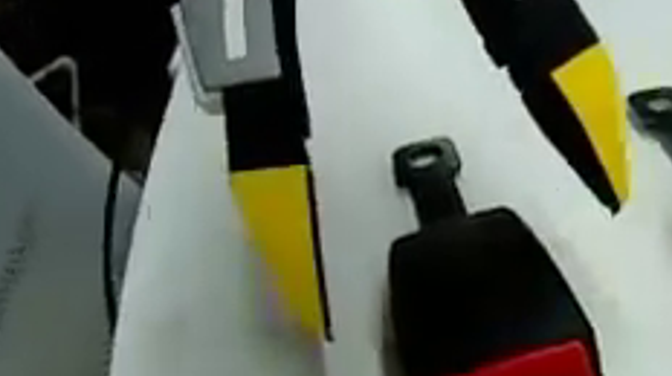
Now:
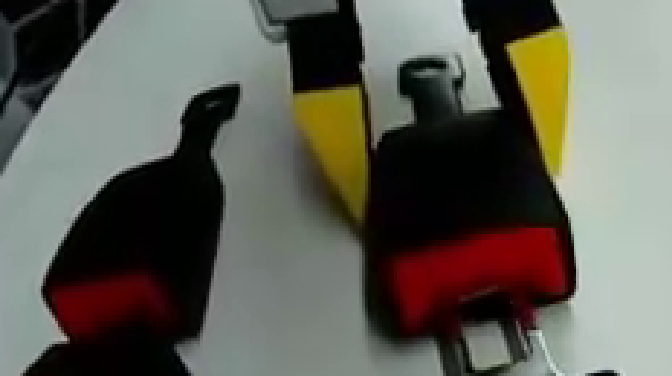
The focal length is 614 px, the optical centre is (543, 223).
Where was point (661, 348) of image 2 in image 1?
out of view
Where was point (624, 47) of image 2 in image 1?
out of view
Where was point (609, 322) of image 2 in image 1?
out of view
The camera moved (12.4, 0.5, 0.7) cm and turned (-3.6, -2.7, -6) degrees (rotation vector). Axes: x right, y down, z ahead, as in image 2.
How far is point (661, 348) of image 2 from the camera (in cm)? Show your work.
Same point in image 1: out of view, so can't triangulate
Depth by eye ≈ 16.0 cm
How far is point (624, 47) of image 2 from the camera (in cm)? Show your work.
Same point in image 1: out of view, so can't triangulate
Depth by eye ≈ 27.9 cm
